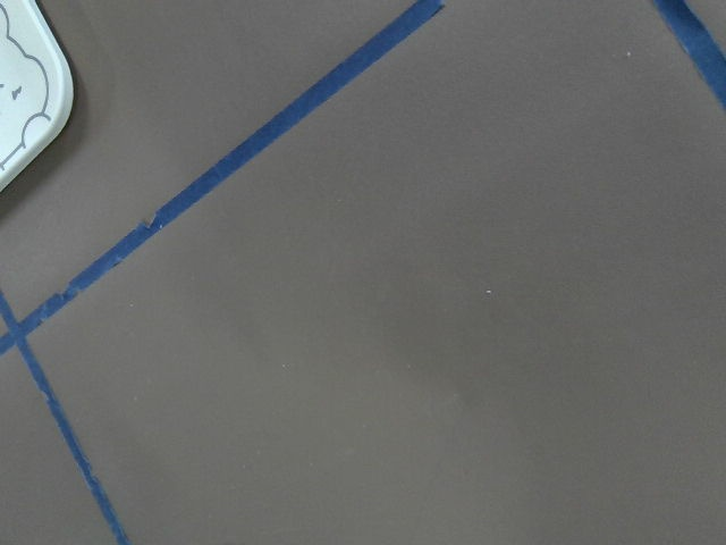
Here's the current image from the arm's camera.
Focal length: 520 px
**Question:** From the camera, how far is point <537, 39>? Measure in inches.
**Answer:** The camera is 8.7 inches from point <537, 39>.

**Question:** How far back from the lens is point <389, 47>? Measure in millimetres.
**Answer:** It's about 243 millimetres away.

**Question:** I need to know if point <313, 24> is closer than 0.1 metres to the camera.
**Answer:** No

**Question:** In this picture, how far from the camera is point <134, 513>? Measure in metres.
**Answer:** It's roughly 0.324 metres from the lens.

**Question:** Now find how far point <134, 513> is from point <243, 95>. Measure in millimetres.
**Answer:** About 259 millimetres.

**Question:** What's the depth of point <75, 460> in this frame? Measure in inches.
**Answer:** Roughly 13.2 inches.

